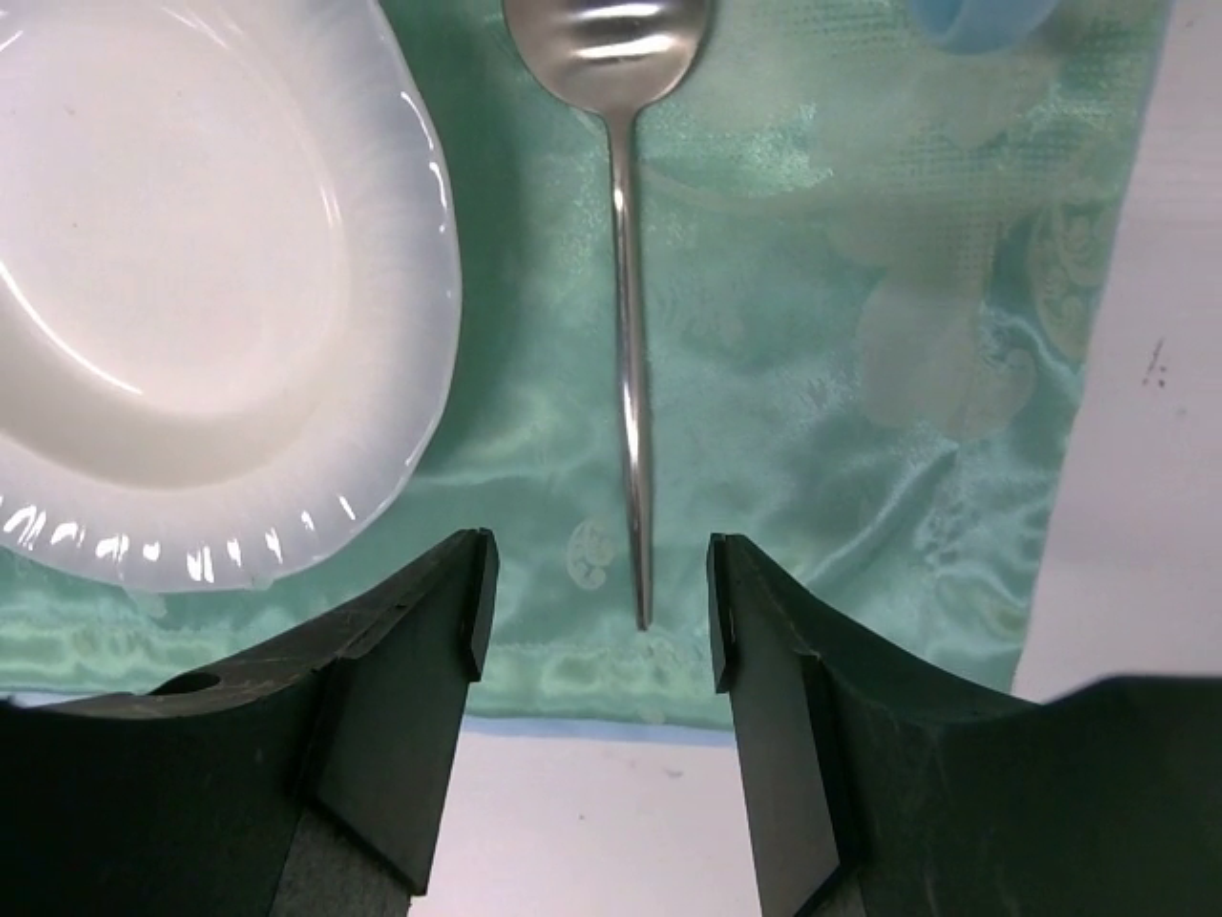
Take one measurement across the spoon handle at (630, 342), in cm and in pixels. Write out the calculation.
Actual span ≈ 15.9 cm
Opposite edges: (618, 118), (647, 627)
Apparent span = √((647 - 618)² + (627 - 118)²) = 510 px
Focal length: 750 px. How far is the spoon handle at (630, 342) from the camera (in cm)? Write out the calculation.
Distance = focal length · actual span / apparent span = 750 · 15.9 / 510 = 23.4 cm
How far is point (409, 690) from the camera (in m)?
0.102
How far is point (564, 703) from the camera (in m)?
0.273
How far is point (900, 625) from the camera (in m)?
0.246
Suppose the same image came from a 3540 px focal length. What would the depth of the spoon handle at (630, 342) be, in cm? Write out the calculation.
Distance = focal length · actual span / apparent span = 3540 · 15.9 / 510 = 110.4 cm
